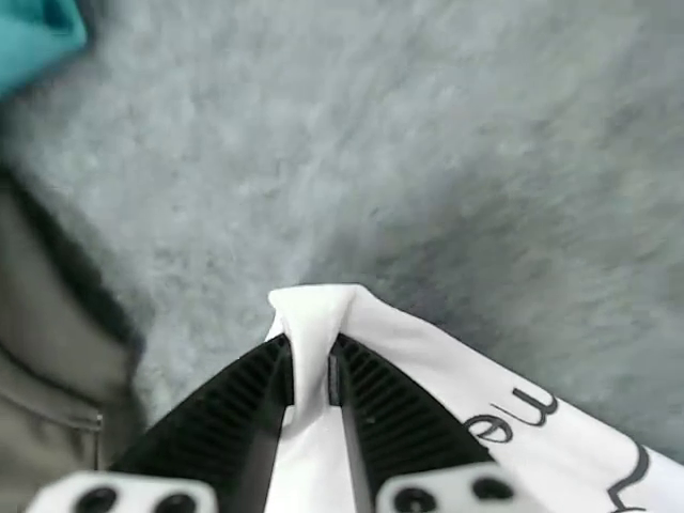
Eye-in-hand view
> So how far away from us is the spot at column 437, row 25 in this picture (cm)?
About 9.6 centimeters.
> So which is further, the spot at column 228, row 157 or the spot at column 197, row 454?
The spot at column 228, row 157.
> How far off is the spot at column 437, row 25 from the spot at column 521, row 156 (cm)?
About 3.4 centimeters.
> Tell me how far into the scene the spot at column 402, row 108 sits, measured from the camera. (Unit: cm)
About 10.4 centimeters.
> Along the viewing direction, how far away is the spot at column 408, row 237 (cm)?
About 11.7 centimeters.
> Find the depth of the spot at column 350, row 156. (Unit: cm)
About 10.9 centimeters.
> Please give distance of the spot at column 228, row 157 from the spot at column 402, row 108. (Unit: cm)
About 4.0 centimeters.
